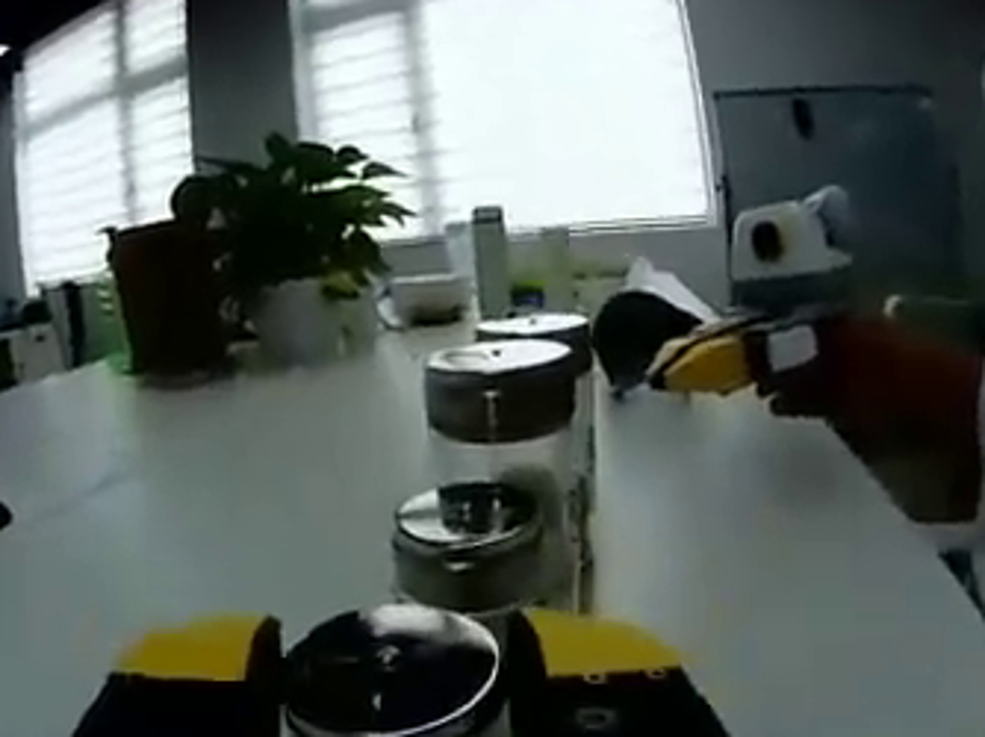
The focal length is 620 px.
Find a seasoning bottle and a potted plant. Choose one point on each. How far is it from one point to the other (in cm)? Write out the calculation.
Seasoning bottle: pixel (502, 396), depth ≈ 20.7 cm
Potted plant: pixel (293, 219), depth ≈ 96.1 cm
Offset in the image plane ≈ 29.8 cm
Depth offset = 96.1 - 20.7 = 75.4 cm
Straight-line distance = √(offset in the image plane² + depth offset²) = √(29.8² + 75.4²) = 81.1 cm
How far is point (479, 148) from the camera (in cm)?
247.7
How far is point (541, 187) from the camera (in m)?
2.409
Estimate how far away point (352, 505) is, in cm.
40.3
